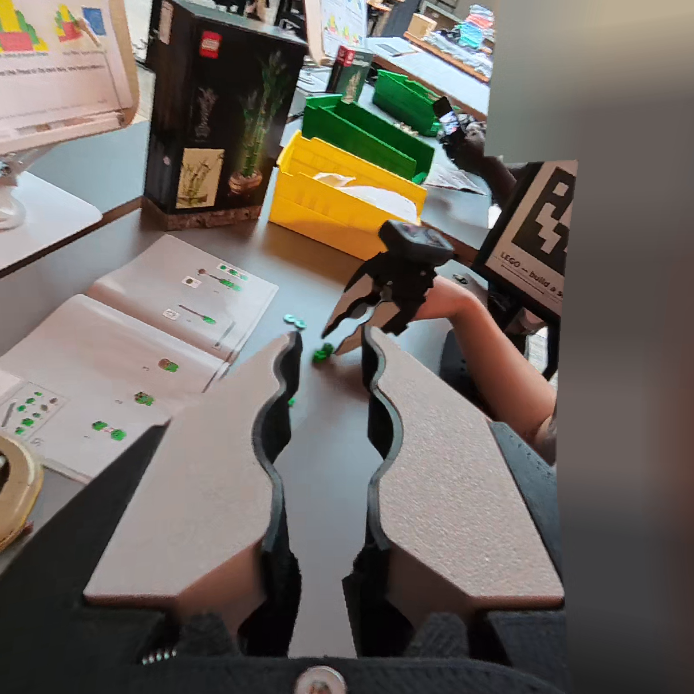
### Tell me how far into the scene the spot at pixel <165, 590> sits, measured from the camera. Measure in mm. Tell me briefly.
Close to 62 millimetres.

### Judging from the image, how far is the spot at pixel <165, 590> from the spot at pixel <385, 413> (mm)? Tell me briefly.
Best guess: 54 millimetres.

### How far does the spot at pixel <114, 146> lie from the point of view of this shot (mm)? Tell me briefly.
Its depth is about 790 millimetres.

### Measured from the camera, is the spot at pixel <385, 413> farther than the spot at pixel <477, 376>? (yes/no)
no

### Assess if the spot at pixel <430, 88> is at a larger distance from the camera than the spot at pixel <404, 113>. (yes/no)
yes

### Along the viewing direction, how far away is the spot at pixel <188, 371> (mm)? Tell me briefly.
That's 476 millimetres.

### Could you work out the distance between the spot at pixel <114, 146> and the spot at pixel <477, 376> (mm)? Tell me briefly.
That's roughly 701 millimetres.

